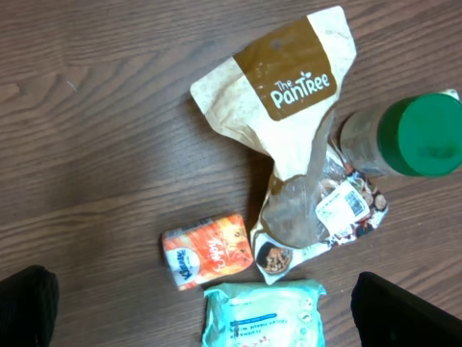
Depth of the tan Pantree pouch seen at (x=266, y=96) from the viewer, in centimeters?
23.6 centimeters
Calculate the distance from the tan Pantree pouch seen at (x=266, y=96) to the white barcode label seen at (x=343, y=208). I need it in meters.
0.138 meters
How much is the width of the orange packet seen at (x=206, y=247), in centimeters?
5.1 centimeters
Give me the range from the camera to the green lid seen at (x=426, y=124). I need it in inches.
9.5 inches
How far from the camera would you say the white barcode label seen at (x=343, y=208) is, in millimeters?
295 millimeters
